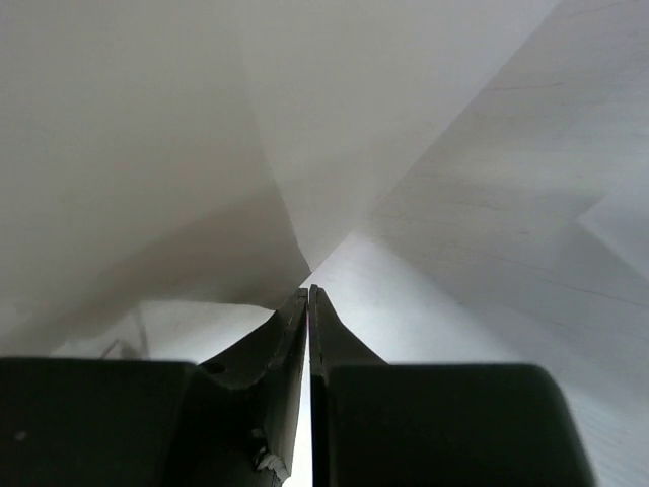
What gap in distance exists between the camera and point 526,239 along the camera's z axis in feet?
0.42

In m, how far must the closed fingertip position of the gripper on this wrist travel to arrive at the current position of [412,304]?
0.05

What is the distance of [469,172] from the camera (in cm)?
13.7

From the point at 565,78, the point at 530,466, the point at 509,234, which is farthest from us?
the point at 509,234

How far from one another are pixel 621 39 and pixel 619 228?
0.05 metres

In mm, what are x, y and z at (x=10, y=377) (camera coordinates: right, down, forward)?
(-26, 11, 33)

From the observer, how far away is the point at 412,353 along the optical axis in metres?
0.18

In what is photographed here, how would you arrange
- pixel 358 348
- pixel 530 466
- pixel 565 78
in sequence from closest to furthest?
pixel 530 466 → pixel 358 348 → pixel 565 78

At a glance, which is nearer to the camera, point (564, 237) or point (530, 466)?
point (530, 466)

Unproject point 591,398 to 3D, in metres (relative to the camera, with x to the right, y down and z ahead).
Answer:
(0.083, 0.046, 0.122)

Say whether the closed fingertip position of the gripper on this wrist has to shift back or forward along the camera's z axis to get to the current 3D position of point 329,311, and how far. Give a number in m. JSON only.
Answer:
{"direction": "back", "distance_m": 0.037}

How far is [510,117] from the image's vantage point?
12.2 cm

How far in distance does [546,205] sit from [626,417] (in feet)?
0.22

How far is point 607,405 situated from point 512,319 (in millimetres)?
36

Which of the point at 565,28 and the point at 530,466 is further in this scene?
the point at 565,28

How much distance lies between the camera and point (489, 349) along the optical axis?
0.14m

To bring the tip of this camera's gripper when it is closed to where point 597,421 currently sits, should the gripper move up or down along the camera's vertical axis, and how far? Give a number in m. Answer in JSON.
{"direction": "down", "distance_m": 0.037}

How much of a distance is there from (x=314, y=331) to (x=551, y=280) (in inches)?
3.10

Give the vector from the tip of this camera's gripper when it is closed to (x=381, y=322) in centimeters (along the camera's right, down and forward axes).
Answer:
(3.3, 1.8, 3.9)

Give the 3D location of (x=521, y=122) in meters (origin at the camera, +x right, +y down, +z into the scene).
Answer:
(0.060, -0.039, 0.120)

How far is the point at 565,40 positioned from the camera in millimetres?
107

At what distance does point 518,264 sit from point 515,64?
2.46 inches

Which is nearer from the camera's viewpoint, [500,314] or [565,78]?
[565,78]

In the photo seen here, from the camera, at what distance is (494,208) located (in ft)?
0.43

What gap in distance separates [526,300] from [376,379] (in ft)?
0.39

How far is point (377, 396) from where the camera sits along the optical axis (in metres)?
0.03

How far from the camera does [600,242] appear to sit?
0.11m
